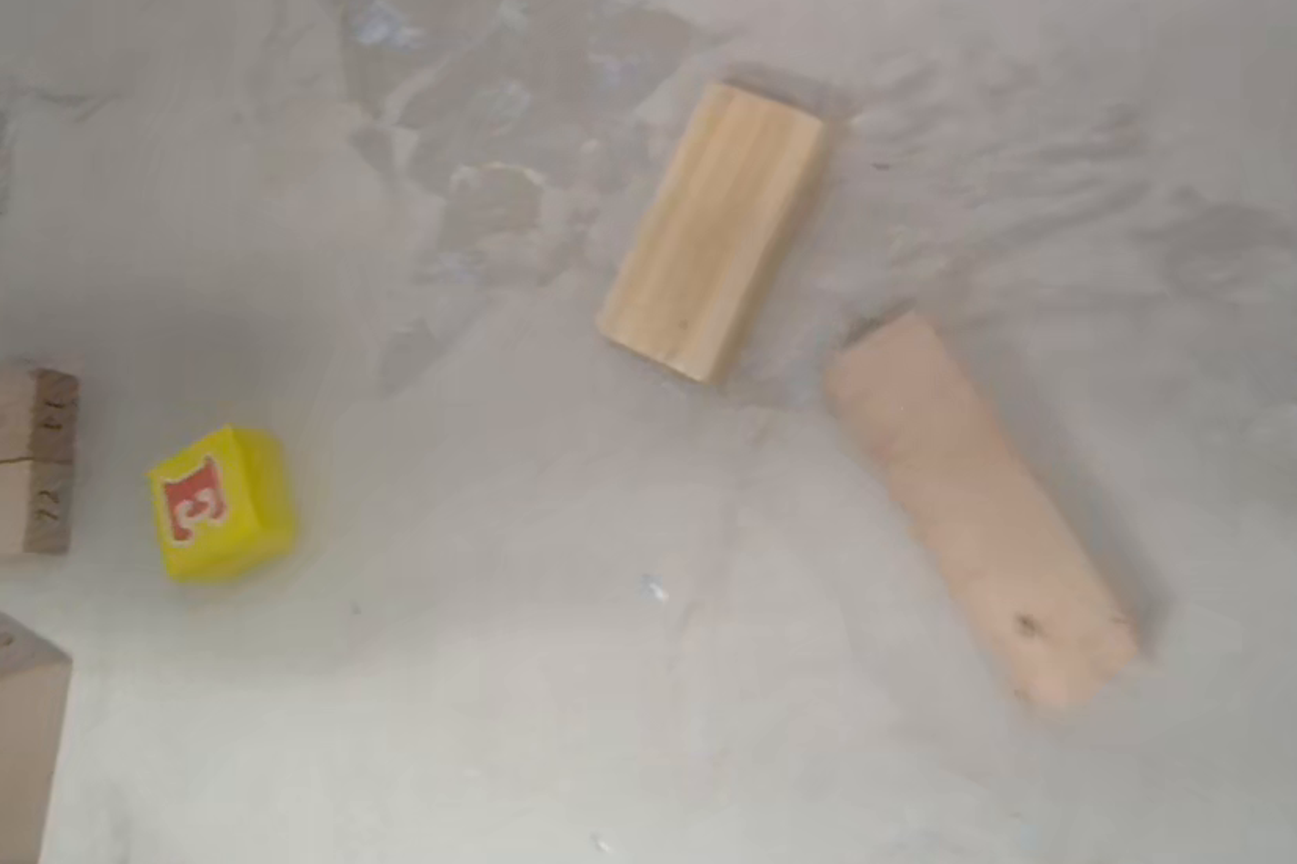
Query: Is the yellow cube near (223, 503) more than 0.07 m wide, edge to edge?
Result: No.
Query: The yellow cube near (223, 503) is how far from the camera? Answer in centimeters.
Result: 26.4 cm.
